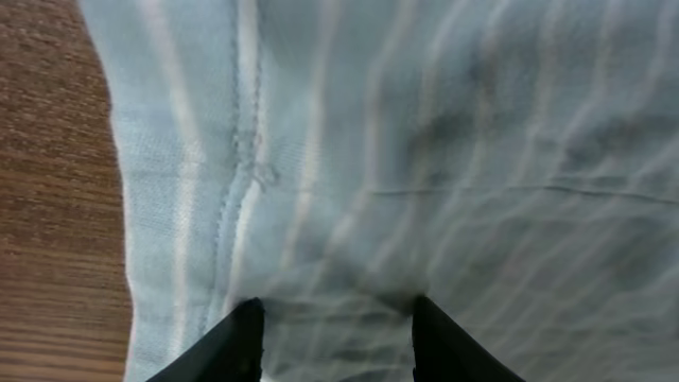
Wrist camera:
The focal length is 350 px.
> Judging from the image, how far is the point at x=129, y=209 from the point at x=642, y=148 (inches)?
4.5 inches
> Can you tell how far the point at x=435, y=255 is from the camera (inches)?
3.5 inches
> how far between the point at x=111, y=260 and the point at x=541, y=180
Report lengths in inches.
4.2 inches
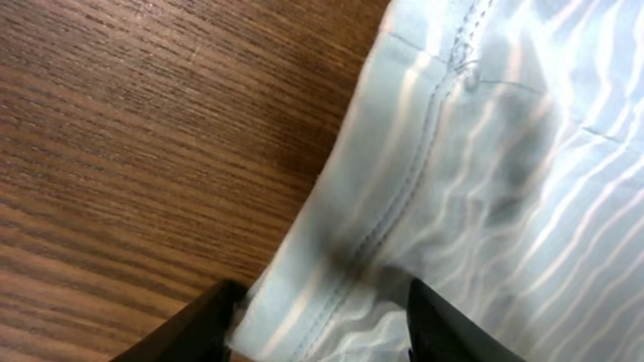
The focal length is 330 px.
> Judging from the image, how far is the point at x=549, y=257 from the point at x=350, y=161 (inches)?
3.0 inches
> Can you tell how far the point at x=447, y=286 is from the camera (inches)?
4.1 inches
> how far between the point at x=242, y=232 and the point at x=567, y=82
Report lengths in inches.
3.8 inches
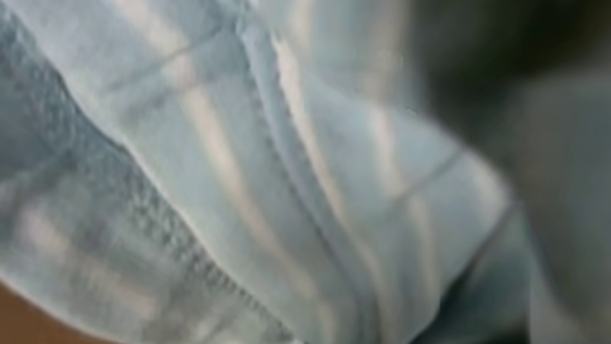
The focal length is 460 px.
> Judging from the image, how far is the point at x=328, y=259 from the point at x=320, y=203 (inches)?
0.5 inches
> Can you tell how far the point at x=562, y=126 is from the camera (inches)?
3.3 inches
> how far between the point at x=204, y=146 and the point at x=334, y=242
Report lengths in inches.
1.2 inches
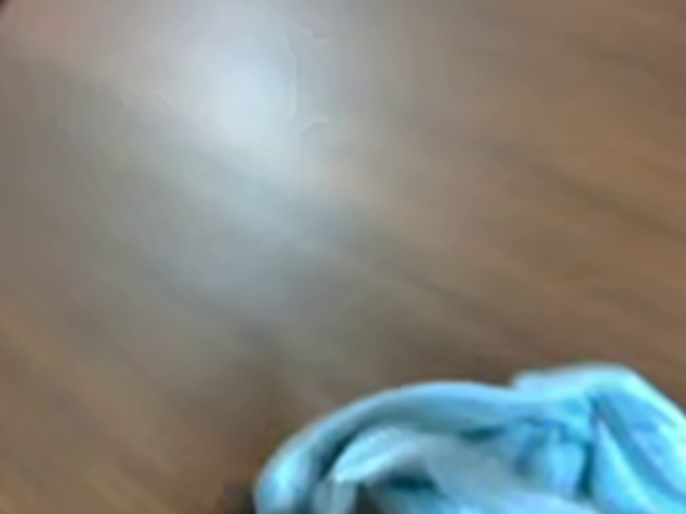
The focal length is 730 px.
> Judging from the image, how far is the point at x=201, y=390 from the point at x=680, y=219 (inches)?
9.0 inches
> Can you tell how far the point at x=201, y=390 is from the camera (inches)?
13.8 inches
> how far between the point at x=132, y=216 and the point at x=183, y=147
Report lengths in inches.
1.8 inches
